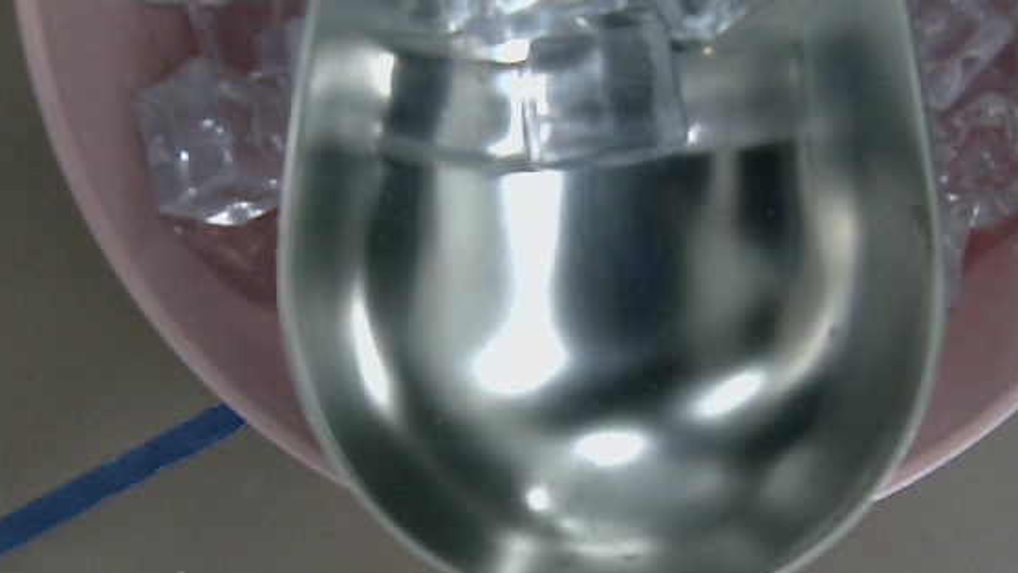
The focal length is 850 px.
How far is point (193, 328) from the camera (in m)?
0.154
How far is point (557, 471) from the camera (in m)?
0.129
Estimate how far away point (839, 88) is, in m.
0.130
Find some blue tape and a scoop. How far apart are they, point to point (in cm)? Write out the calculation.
Blue tape: pixel (200, 432), depth ≈ 24.8 cm
Scoop: pixel (619, 383), depth ≈ 13.0 cm
Offset in the image plane ≈ 11.3 cm
Depth offset = 24.8 − 13.0 = 11.8 cm
Total distance = √(offset in the image plane² + depth offset²) = √(11.3² + 11.8²) = 16.3 cm
